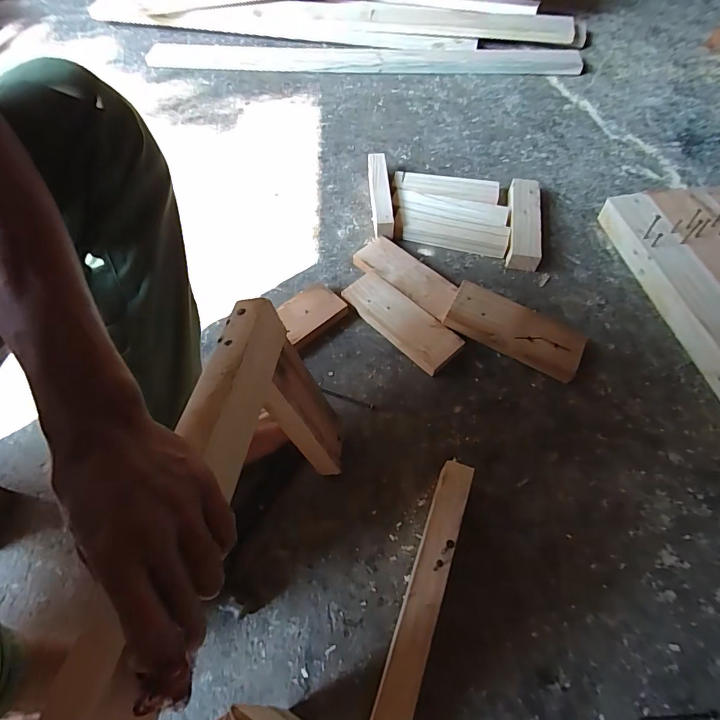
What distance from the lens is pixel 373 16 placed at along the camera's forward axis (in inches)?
46.32

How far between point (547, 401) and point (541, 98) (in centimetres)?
85.9

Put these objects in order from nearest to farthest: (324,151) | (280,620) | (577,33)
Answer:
(280,620) < (324,151) < (577,33)

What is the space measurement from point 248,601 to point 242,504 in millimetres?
105

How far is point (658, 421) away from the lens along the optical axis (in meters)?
0.590

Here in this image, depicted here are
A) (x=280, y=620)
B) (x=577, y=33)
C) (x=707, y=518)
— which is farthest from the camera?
(x=577, y=33)

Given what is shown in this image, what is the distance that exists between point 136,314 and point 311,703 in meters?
0.429

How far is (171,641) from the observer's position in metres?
0.219

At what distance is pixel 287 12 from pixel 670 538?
4.954 feet

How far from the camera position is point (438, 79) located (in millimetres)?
1090

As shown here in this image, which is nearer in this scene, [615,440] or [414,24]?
[615,440]

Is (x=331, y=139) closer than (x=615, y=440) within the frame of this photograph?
No

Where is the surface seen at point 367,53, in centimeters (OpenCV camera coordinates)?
(2.2, -83.4, 114.4)

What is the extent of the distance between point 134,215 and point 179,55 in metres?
1.156

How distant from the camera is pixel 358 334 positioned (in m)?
0.667

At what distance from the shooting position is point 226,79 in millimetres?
1106

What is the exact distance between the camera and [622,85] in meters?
1.084

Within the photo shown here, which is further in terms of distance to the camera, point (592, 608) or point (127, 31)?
point (127, 31)

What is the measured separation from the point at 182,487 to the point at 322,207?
0.693 meters

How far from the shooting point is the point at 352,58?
1.124m

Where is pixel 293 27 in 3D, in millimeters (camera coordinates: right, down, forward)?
(-189, -949, 1199)

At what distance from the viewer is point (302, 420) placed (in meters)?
0.444

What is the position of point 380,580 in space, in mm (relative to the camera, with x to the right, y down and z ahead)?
(24, 257, 490)
